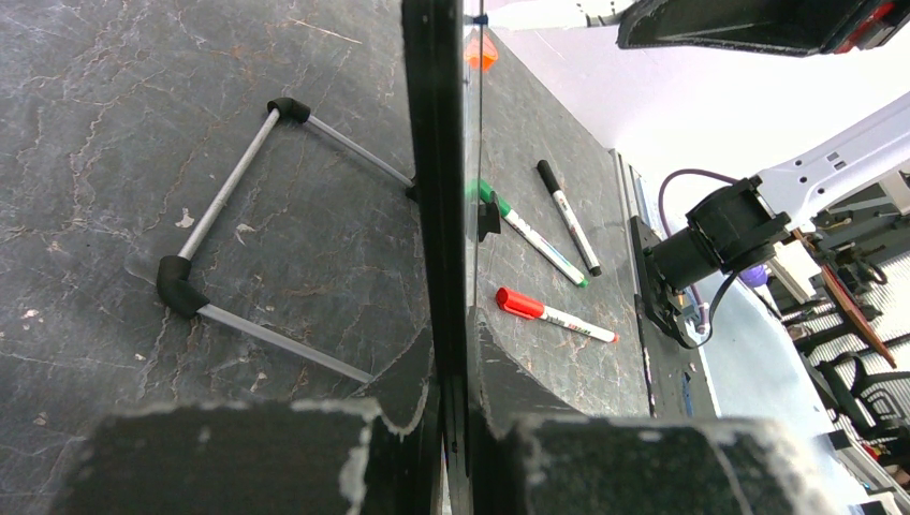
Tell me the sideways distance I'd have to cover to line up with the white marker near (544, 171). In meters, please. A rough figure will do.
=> right: 0.09
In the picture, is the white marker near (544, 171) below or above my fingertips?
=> above
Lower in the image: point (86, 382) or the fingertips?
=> point (86, 382)
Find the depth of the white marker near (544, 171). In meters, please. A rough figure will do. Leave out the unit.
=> 0.50
